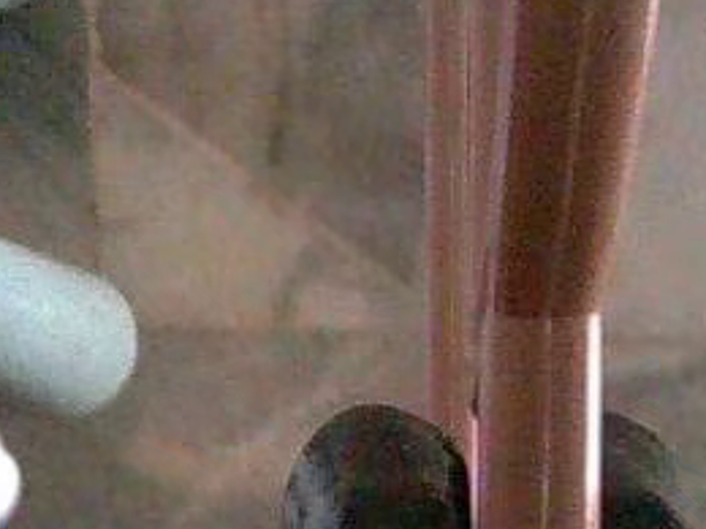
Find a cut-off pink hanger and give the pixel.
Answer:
[560, 155]

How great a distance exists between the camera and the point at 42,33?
0.677 meters

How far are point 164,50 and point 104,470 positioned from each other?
249 mm

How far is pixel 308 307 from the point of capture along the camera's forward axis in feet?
2.100

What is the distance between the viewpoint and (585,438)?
0.199ft

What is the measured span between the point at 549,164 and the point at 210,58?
0.629m

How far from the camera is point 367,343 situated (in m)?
0.635

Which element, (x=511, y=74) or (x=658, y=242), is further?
(x=658, y=242)

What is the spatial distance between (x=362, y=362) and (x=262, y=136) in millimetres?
145

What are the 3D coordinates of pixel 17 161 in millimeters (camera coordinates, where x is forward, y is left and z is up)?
(662, 194, 58)

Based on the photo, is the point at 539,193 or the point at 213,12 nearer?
the point at 539,193

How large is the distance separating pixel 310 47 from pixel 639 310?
0.813ft

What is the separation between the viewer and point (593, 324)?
0.062 m

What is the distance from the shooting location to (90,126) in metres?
0.665

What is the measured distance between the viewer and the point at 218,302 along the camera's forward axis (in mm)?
642

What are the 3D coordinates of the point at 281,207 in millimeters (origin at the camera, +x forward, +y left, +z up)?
(652, 41, 31)

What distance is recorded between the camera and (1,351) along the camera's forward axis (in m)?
0.509
